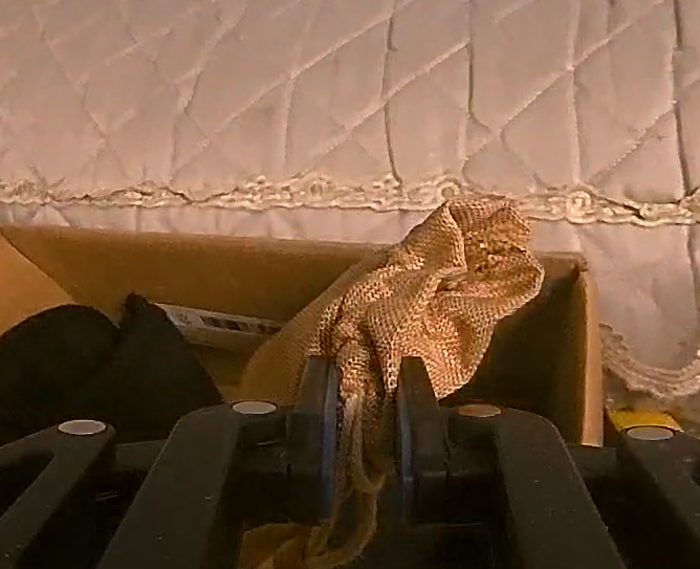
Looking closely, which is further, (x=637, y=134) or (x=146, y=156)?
(x=146, y=156)

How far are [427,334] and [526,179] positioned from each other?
19.7 cm

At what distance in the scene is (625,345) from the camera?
326 mm

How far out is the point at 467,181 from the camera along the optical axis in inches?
12.98

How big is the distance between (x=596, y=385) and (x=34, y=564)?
19.9 cm

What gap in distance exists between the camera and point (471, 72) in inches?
13.51

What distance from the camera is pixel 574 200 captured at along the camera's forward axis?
0.318 m

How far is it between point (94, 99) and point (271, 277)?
172 mm

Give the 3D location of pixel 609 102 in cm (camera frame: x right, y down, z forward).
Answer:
(11.2, -7.7, 32.0)

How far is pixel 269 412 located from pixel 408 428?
0.75 inches

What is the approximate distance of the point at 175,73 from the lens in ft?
1.273

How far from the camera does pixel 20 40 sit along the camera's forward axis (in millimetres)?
437

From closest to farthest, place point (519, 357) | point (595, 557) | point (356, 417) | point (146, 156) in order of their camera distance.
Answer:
point (595, 557), point (356, 417), point (519, 357), point (146, 156)

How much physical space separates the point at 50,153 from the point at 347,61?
16.4cm

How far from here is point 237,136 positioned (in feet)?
1.184

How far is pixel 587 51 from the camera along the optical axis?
1.087ft

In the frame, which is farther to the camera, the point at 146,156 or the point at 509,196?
the point at 146,156

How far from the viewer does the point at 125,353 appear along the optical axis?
29.6cm

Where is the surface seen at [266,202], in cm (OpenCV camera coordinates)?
(-3.7, -3.6, 35.1)

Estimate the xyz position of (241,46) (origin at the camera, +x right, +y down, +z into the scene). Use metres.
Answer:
(-0.056, -0.120, 0.386)

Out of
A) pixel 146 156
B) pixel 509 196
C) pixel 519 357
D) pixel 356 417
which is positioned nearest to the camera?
pixel 356 417

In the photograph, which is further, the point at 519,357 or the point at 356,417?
the point at 519,357

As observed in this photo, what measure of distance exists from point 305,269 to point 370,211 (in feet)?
0.207
